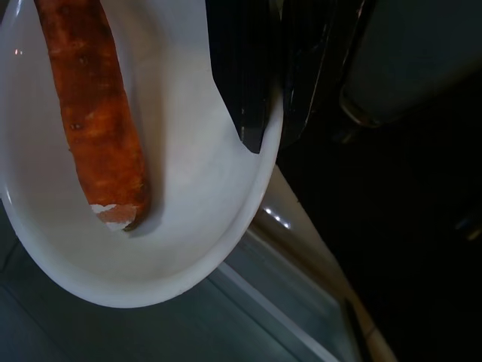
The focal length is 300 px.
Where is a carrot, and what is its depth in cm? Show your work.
Position in the image: (95, 113)
Opposite edges: (62, 119), (127, 102)
Size in the image = sqrt((127 - 62)**2 + (119 - 102)**2) = 67 px
True size ~ 2.9 cm
Depth = focal length * true size / size in the image = 300 * 2.9 / 67 = 13.0 cm
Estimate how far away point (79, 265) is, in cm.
13.0
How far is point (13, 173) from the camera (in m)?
0.15
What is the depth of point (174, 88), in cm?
14.5
